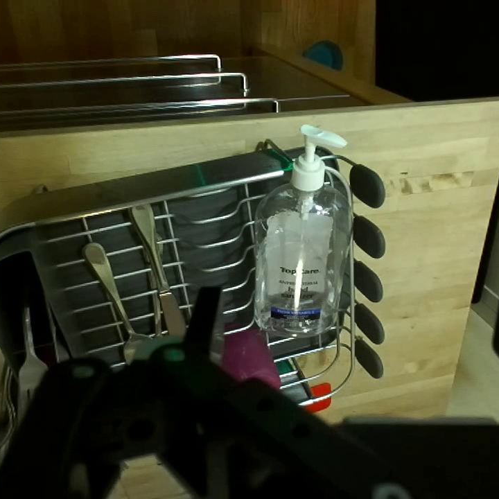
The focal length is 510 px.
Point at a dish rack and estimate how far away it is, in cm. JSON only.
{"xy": [178, 195], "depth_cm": 46.2}
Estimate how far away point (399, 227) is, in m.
0.696
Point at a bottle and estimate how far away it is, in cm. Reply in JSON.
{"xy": [304, 212], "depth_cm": 48.0}
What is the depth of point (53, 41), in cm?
125.0
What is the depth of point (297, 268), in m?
0.514
